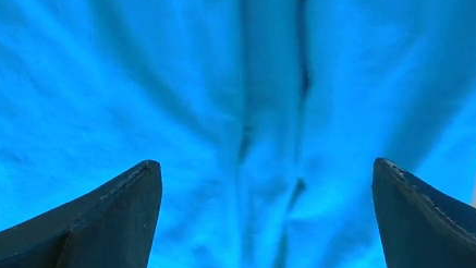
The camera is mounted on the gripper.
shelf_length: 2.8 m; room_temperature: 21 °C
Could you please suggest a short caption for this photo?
Creased blue fabric below a gripper
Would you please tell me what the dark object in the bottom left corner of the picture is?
It appears to be a black finger of the gripper.
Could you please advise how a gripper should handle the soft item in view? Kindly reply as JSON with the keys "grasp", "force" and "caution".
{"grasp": "pinch a raised fold between the fingers", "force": "gentle but firm", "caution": "lift slowly so that it does not slip or snag"}
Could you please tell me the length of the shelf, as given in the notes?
2.8 m
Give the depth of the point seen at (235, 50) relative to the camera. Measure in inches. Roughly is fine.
About 7 in.
